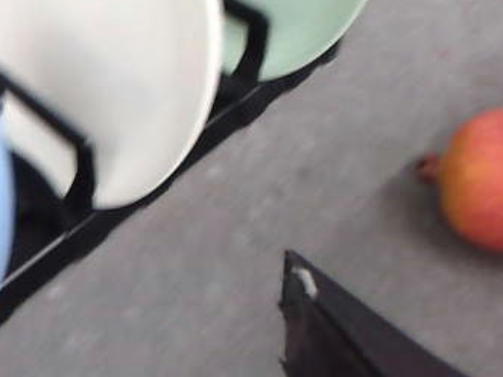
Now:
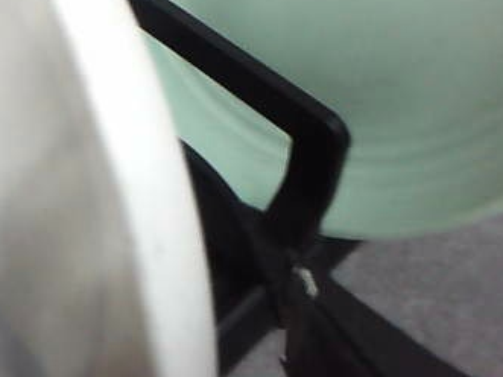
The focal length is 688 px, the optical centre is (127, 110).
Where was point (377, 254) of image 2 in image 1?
[285, 101]
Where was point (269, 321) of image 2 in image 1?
[234, 123]
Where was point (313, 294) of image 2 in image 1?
on the gripper
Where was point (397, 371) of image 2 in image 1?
on the gripper
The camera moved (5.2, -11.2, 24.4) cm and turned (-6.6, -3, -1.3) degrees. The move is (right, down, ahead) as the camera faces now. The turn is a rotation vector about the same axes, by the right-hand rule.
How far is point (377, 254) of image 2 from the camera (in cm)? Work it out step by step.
Match in image 1: (285, 101)
Lens distortion: small
With the camera's turn undone = (285, 101) rotated by (6.6, 3, 1.3) degrees = (326, 25)
Parallax in y = 25 - 254 = -229 px
Pixels from centre = 25 - 110 = -85 px
Depth = (focal length * move down - pixels from centre * move ahead) / parallax = (688 * (-11.2) - (-85) * 24.4) / (-229) = (-7705.6 - (-2074)) / (-229) = -5631.6 / (-229) = 24.6 cm
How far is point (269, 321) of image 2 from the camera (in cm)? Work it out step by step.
Match in image 1: (234, 123)
Lens distortion: small
With the camera's turn undone = (234, 123) rotated by (6.6, 3, 1.3) degrees = (272, 46)
Parallax in y = 46 - 321 = -275 px
Pixels from centre = 46 - 110 = -64 px
Depth = (focal length * move down - pixels from centre * move ahead) / parallax = (688 * (-11.2) - (-64) * 24.4) / (-275) = (-7705.6 - (-1561.6)) / (-275) = -6144 / (-275) = 22.3 cm
